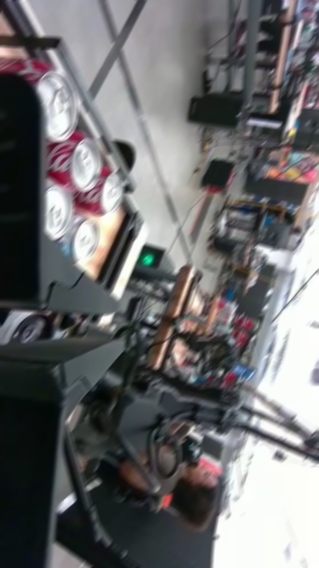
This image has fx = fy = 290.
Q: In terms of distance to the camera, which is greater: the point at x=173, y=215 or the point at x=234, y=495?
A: the point at x=234, y=495
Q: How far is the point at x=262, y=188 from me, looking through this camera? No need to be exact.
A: 5.6m
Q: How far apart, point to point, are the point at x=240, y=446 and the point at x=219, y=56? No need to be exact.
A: 5.6m
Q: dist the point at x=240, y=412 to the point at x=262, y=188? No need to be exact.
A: 5.7m
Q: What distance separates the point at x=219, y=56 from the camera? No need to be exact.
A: 3.5m
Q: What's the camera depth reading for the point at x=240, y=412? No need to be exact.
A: 0.6m
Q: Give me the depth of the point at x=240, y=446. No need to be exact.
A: 4.8m
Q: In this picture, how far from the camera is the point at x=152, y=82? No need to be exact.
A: 2.4m
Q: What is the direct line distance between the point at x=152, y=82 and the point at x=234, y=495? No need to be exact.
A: 5.5m
